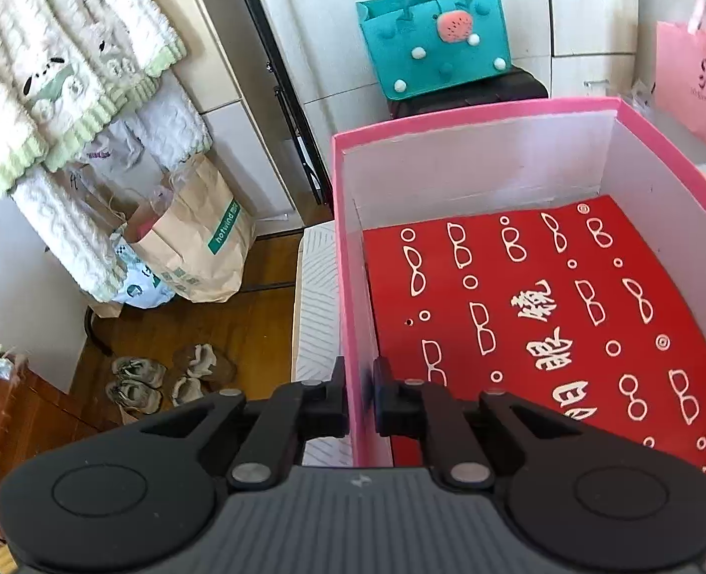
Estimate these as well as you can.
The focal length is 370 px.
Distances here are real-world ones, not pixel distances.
Measured point to point, the point at (122, 27) and the point at (671, 214) are 102.2 cm apart.
Measured point to point, the point at (67, 325) and the point at (271, 133) are 103.3 cm apart.
Measured point to point, the point at (338, 165) and the point at (486, 558) are 19.8 cm apart.
